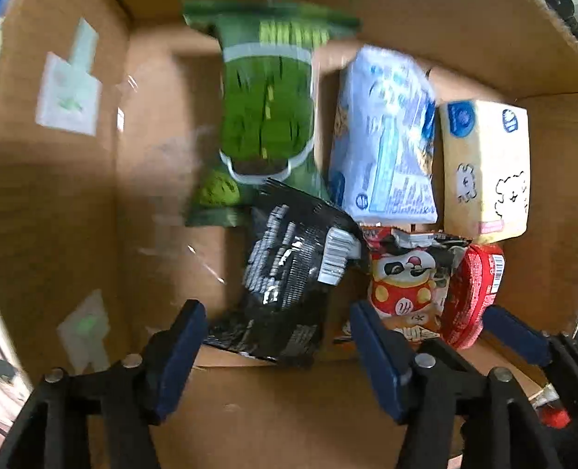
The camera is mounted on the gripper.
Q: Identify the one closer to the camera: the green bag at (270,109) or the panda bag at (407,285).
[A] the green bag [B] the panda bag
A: A
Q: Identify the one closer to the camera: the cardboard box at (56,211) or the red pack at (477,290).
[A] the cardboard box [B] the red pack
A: A
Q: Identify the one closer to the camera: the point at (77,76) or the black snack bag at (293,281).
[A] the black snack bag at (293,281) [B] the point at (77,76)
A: B
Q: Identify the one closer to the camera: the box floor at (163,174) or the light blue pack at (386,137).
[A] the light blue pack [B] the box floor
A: A
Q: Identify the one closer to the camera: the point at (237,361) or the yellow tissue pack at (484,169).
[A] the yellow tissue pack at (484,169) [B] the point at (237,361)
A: A
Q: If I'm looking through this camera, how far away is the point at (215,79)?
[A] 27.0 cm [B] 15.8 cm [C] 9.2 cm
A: B
